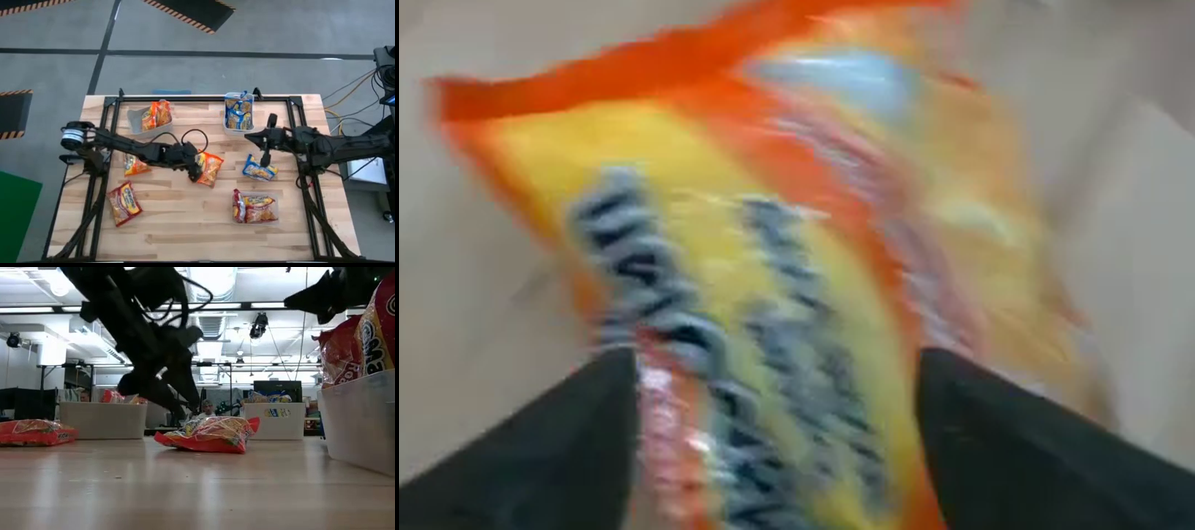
sensor-to-packet @ 772,335 distance (centimetres) = 12
